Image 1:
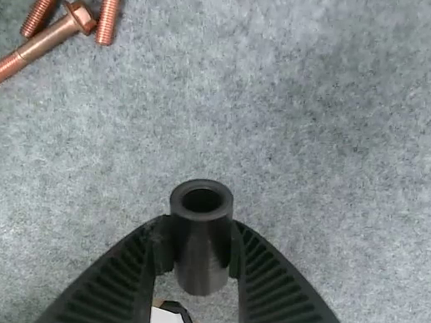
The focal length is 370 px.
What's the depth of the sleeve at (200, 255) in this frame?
11.9 cm

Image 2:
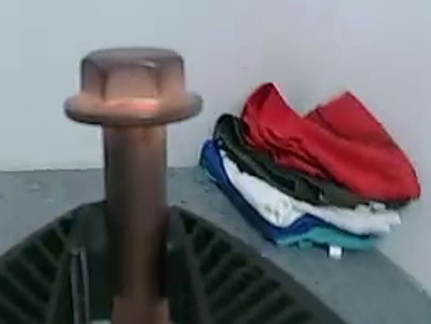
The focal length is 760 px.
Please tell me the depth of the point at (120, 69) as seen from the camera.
11.2 cm

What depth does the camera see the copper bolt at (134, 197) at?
12.4 cm

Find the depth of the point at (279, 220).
71.2 cm

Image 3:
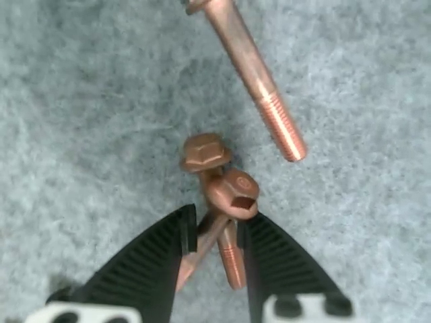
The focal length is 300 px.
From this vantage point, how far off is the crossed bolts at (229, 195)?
10.5 cm

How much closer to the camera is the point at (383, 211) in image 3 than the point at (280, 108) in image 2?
67.8 cm

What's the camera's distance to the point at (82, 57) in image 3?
11.7 cm

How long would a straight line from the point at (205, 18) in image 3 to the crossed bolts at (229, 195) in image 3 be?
6.5 cm

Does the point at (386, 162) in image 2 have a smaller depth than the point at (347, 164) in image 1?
no

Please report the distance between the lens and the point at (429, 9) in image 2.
76.7 cm

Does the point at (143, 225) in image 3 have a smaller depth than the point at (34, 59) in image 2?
yes

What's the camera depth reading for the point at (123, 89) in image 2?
11.3 cm

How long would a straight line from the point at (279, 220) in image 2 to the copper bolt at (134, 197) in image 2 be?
59.4 cm

